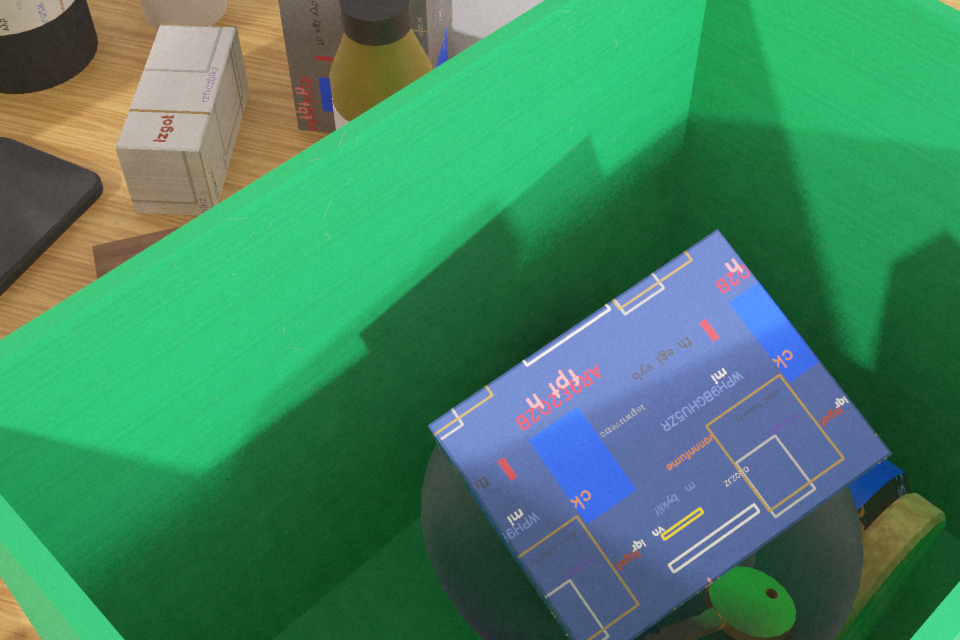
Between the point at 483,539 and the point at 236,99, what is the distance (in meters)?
0.350

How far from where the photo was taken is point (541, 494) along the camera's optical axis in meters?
0.335

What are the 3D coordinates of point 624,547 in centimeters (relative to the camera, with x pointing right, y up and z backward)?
(3.9, -6.1, -33.1)

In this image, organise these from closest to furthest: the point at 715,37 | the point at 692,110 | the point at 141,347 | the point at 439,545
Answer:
1. the point at 141,347
2. the point at 439,545
3. the point at 715,37
4. the point at 692,110

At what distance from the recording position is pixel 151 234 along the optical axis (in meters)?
0.588

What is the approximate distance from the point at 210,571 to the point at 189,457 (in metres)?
0.064

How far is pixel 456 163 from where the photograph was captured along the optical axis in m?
0.381

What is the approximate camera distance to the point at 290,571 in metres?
0.455

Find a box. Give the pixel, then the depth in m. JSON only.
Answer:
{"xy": [184, 120], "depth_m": 0.602}

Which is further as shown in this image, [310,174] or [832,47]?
[832,47]

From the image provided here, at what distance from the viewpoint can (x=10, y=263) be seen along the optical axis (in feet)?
1.948

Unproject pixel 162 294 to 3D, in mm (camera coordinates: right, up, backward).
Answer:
(-82, 7, -317)

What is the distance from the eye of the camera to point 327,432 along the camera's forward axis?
41.7 centimetres

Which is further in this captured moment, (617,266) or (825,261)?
(617,266)

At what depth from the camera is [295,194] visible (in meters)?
0.333

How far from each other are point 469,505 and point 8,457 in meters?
0.147

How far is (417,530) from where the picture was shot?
0.506 meters

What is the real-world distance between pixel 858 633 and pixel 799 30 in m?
0.211
